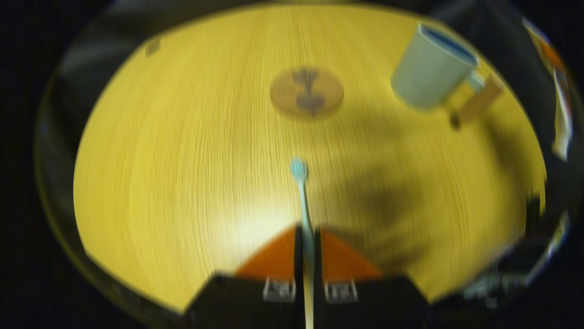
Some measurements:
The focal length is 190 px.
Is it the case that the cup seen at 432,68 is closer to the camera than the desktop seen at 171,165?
yes
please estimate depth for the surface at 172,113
About 19.7 centimeters.
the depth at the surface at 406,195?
It's about 14.3 centimeters away.
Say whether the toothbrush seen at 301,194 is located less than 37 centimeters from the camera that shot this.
yes
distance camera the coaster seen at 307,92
Depth: 18.6 centimeters.
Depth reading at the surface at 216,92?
The depth is 20.0 centimeters.
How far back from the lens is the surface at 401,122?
16.9 centimeters or so.
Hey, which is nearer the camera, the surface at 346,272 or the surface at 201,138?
The surface at 346,272, by the look of it.
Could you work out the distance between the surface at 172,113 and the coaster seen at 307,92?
Somewhere around 17.4 centimeters.
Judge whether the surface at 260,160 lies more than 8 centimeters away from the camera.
yes
